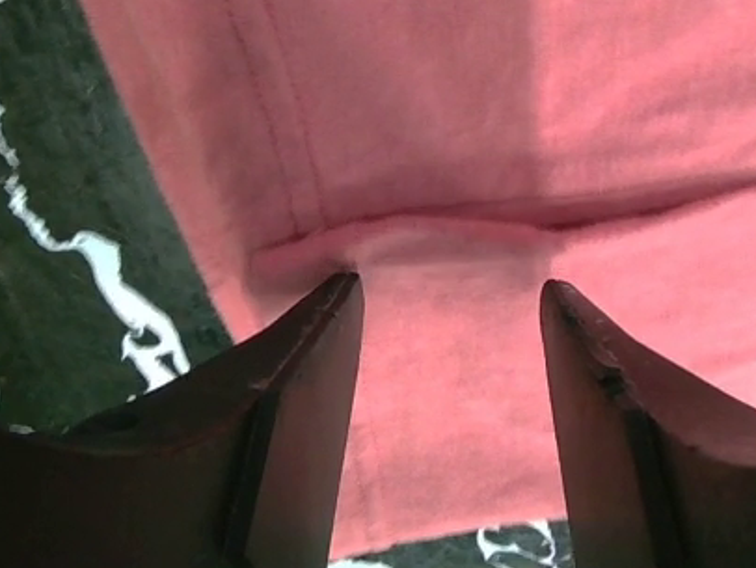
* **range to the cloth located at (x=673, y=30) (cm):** 12.9
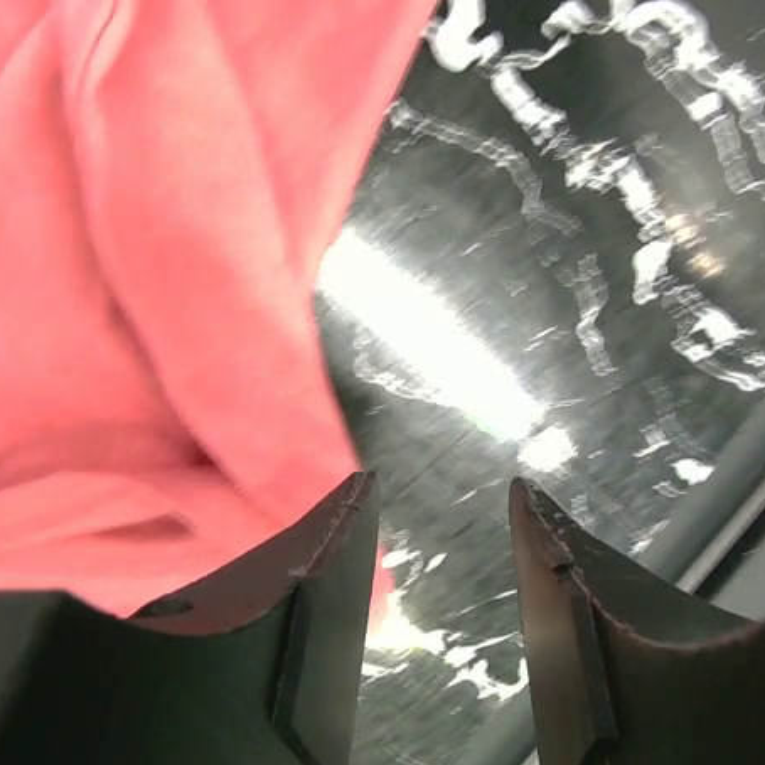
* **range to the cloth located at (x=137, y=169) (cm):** 17.4
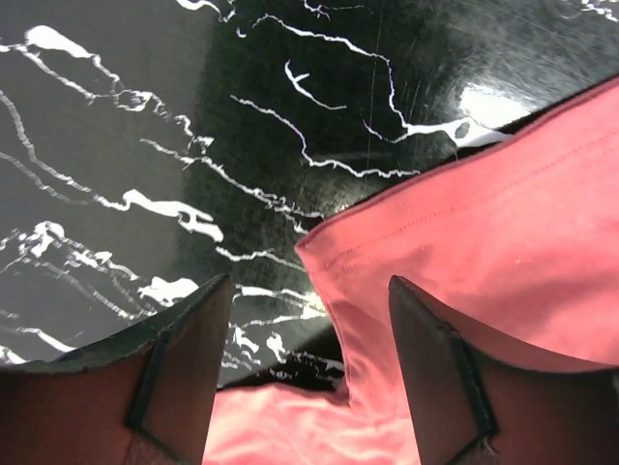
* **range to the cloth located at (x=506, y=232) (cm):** 15.7
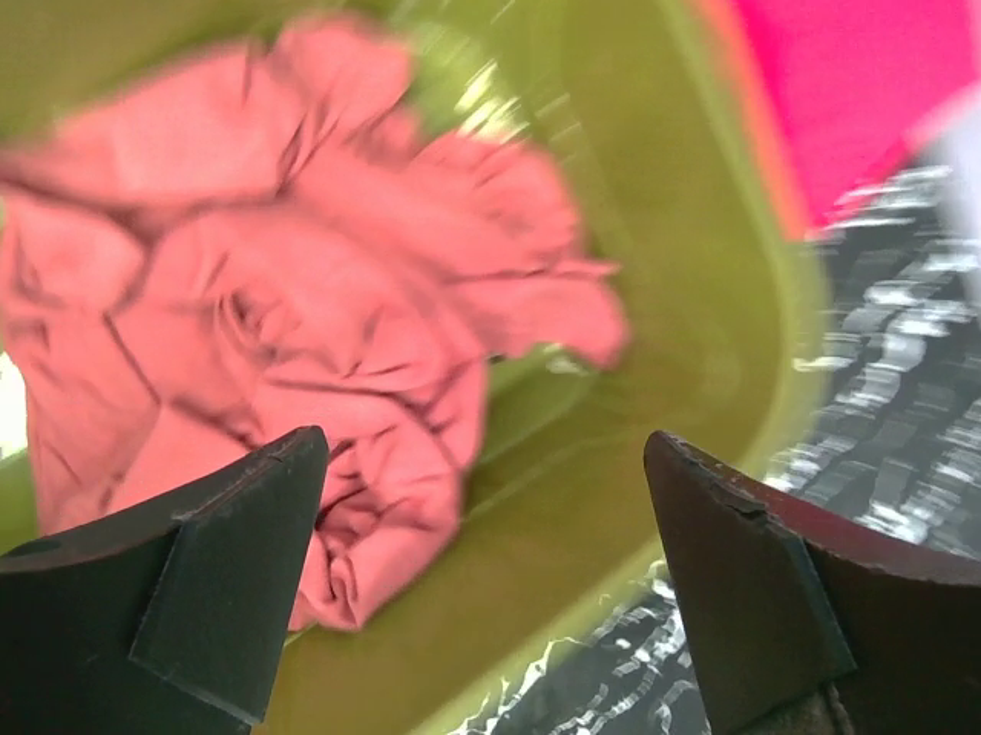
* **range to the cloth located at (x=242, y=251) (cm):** 27.9
